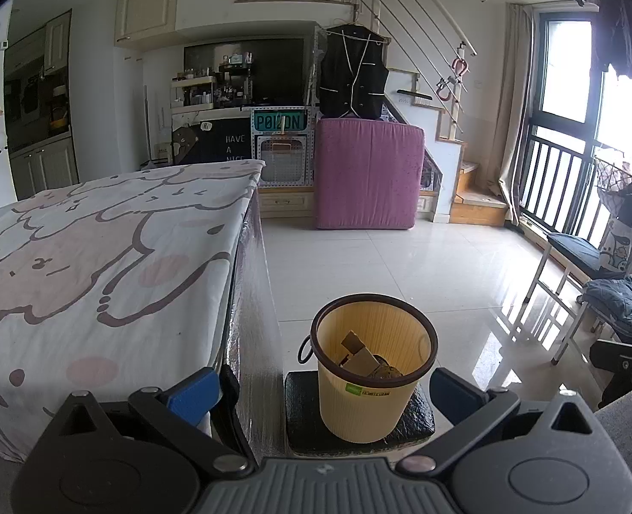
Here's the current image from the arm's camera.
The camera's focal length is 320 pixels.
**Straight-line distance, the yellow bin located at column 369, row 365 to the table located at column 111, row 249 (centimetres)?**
48.7 centimetres.

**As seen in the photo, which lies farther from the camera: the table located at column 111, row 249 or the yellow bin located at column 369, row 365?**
The yellow bin.

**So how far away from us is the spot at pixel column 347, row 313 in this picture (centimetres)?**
69.0 centimetres.

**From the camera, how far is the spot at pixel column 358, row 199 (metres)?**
2.147 metres.

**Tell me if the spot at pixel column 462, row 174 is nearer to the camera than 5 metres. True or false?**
True.

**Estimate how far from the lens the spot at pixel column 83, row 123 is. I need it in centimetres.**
182.1 centimetres.

